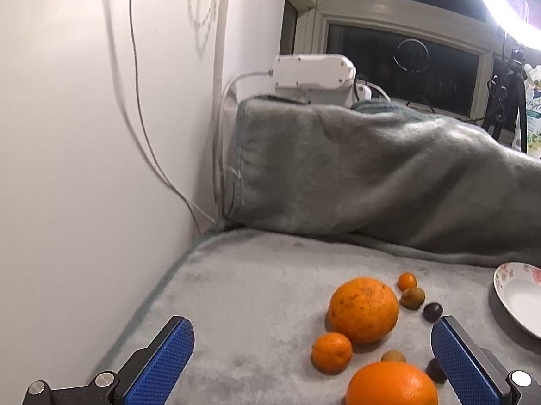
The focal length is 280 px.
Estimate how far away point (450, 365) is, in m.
0.089
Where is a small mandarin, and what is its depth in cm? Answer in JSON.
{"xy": [332, 352], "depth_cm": 24.0}
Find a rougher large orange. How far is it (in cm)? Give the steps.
Position in the image: (363, 309)
Edge pixels: (334, 292), (393, 328)
Apparent size = √((393 - 334)² + (328 - 292)²) = 69 px
Actual size ≈ 7.1 cm
Distance = focal length × actual size / apparent size = 280 × 7.1 / 69 = 28.8 cm
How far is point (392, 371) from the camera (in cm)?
18.9
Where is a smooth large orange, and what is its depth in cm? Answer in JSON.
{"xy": [392, 400], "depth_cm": 16.7}
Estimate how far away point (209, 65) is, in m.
0.336
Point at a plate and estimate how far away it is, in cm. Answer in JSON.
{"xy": [539, 309], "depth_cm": 31.7}
